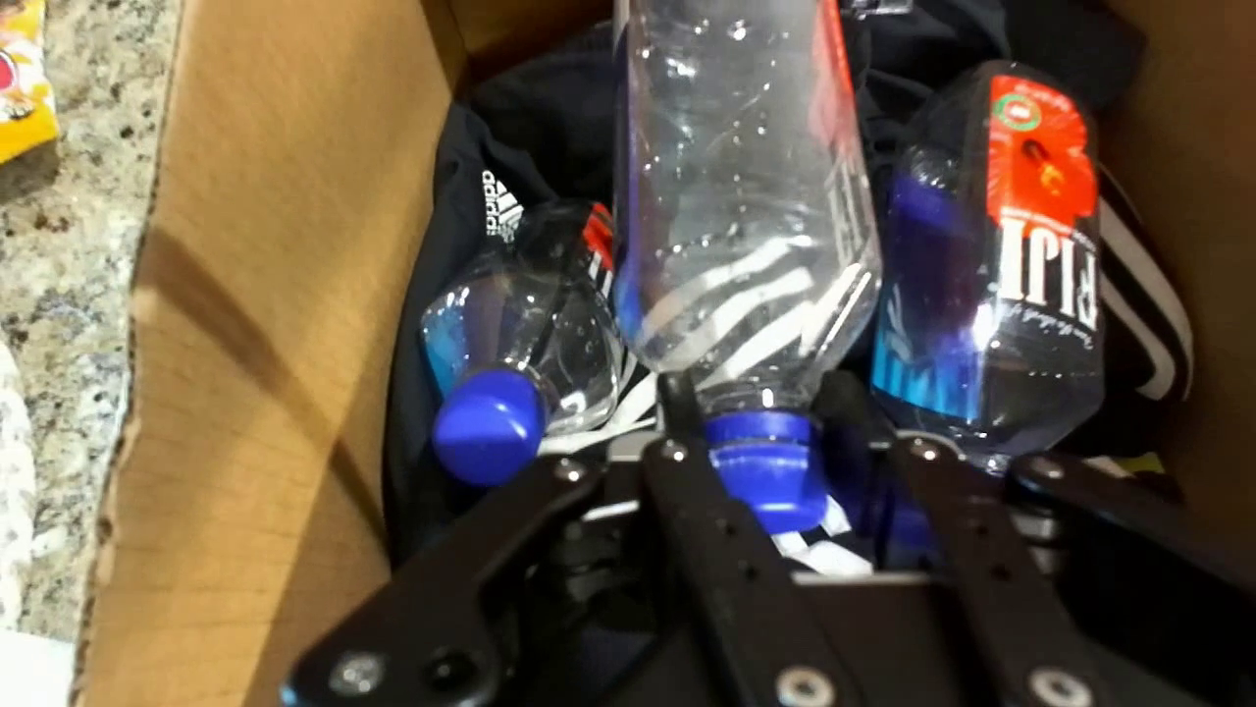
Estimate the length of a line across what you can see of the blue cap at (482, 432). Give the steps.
Physical size ≈ 3.4 cm
Opposite edges: (444, 464), (536, 390)
Size in pixels = √((536 - 444)² + (464 - 390)²) = 118 px
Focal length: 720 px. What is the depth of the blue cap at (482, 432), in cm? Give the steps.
Distance from the camera = focal length × physical size / size in pixels = 720 × 3.4 / 118 = 20.7 cm
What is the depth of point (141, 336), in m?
0.134
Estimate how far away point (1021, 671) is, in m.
0.073
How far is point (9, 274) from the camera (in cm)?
30.8
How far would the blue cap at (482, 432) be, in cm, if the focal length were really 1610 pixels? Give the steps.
Distance from the camera = focal length × physical size / size in pixels = 1610 × 3.4 / 118 = 46.4 cm
